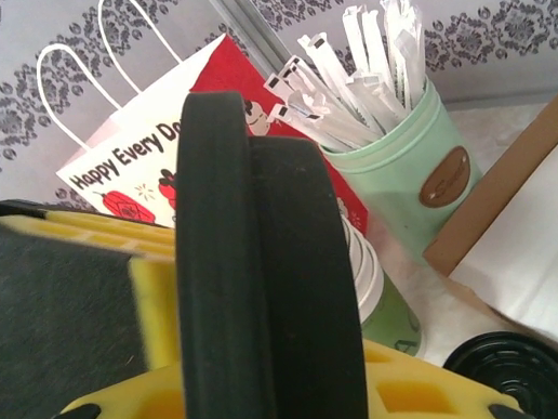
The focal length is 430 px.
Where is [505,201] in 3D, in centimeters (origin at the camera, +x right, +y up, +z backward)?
(20.3, 0.7, -37.2)

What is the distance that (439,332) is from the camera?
357mm

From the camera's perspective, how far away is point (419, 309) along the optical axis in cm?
38.5

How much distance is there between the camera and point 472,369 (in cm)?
28.8

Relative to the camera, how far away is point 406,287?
409 mm

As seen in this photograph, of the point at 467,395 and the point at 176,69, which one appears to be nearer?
the point at 467,395

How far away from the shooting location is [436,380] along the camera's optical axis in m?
0.07

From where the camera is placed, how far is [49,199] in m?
0.58

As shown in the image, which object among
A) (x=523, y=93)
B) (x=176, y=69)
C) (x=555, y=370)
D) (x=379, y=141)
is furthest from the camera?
(x=523, y=93)

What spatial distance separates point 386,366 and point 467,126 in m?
0.49

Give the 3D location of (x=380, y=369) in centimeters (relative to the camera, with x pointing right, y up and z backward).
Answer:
(1.8, -2.8, -7.4)

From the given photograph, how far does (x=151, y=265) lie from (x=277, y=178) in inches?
1.34

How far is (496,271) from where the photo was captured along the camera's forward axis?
33.6 cm

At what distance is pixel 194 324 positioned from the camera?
2.08 inches

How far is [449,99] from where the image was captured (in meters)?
0.58

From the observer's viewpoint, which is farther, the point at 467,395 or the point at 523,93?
the point at 523,93

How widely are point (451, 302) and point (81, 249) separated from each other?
347 mm

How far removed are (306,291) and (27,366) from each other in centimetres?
5.9

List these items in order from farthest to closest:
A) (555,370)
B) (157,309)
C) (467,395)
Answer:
(555,370) > (157,309) > (467,395)

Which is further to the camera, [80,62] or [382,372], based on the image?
[80,62]

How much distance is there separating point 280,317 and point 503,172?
0.36 m

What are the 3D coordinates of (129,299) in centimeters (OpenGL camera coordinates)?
(-2.9, -1.7, -8.4)
